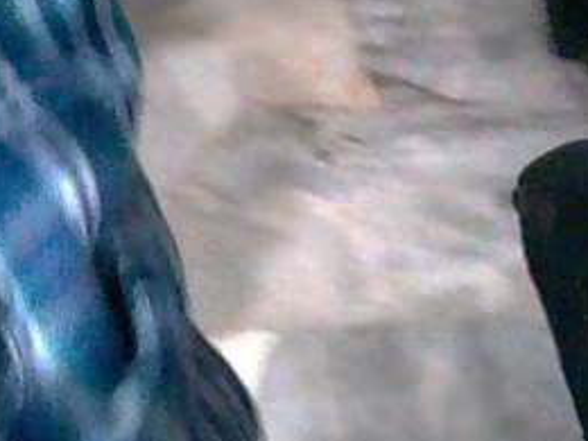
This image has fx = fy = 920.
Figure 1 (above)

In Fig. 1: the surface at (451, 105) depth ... 47.3 in.
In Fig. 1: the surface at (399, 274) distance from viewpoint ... 41.0 in.
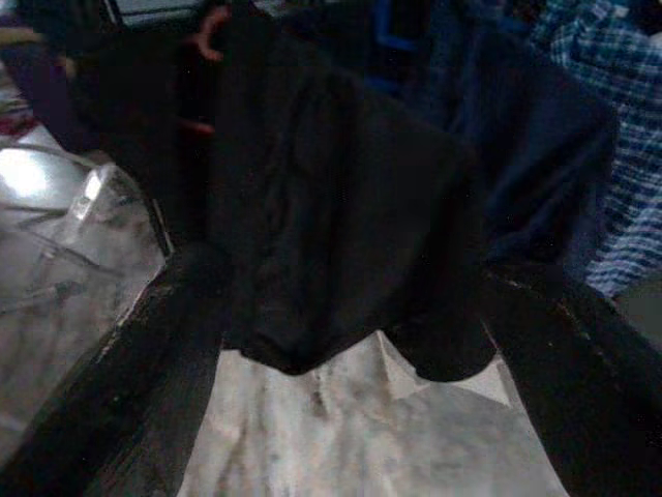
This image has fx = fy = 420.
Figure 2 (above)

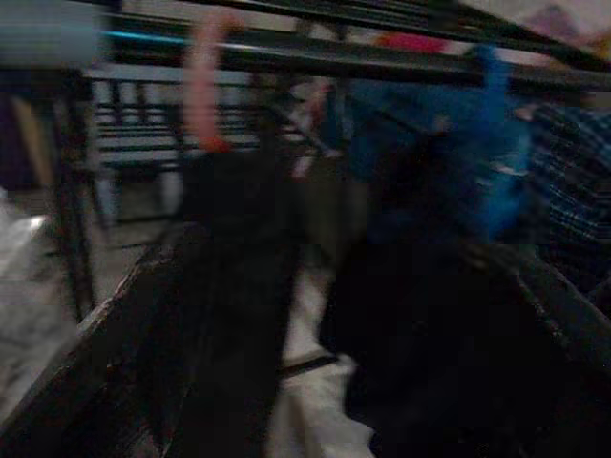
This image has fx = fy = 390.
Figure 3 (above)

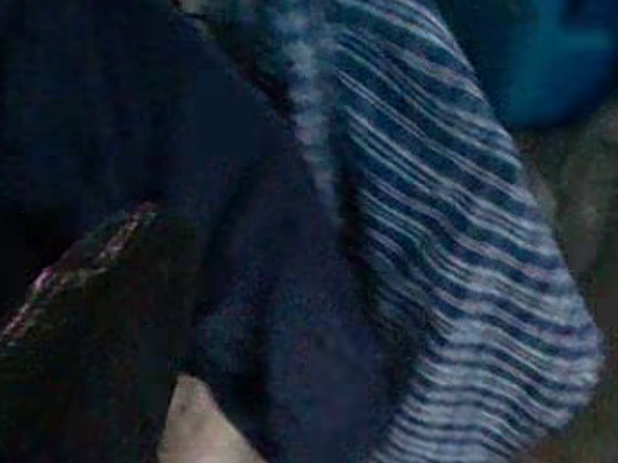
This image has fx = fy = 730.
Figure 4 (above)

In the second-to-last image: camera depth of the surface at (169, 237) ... 3.3 in.
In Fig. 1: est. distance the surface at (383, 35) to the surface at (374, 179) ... 9.0 in.
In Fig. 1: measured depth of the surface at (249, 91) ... 42.2 in.
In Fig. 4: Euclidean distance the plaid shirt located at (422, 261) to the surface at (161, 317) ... 11.7 in.
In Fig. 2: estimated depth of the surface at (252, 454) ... 29.8 in.
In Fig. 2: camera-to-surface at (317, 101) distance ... 10.7 in.
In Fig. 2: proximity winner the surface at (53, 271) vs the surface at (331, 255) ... The surface at (331, 255).
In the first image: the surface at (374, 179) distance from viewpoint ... 42.9 in.
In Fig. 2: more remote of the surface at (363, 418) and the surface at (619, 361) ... The surface at (363, 418).
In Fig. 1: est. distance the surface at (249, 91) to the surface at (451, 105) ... 11.1 in.
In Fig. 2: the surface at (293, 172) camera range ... 11.5 in.
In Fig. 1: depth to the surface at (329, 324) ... 38.5 in.
